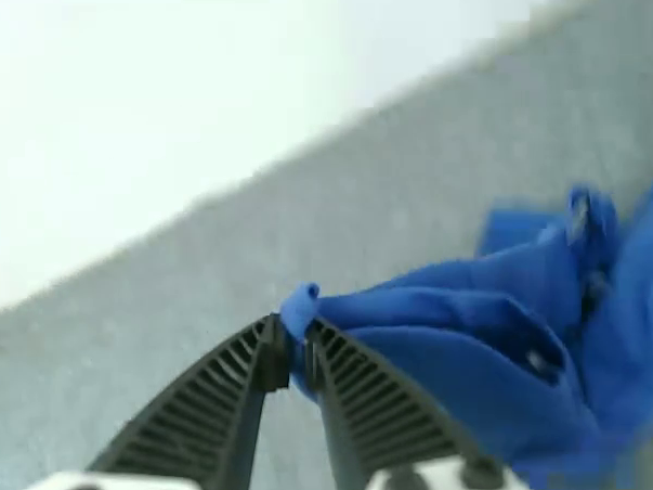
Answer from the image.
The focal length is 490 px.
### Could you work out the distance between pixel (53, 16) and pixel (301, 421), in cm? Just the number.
34.8

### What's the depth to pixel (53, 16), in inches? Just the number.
14.0

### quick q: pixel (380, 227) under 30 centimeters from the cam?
No.

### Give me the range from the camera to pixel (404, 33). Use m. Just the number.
0.466

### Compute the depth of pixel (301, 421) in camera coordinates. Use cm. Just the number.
36.5

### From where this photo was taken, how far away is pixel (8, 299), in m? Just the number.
0.543

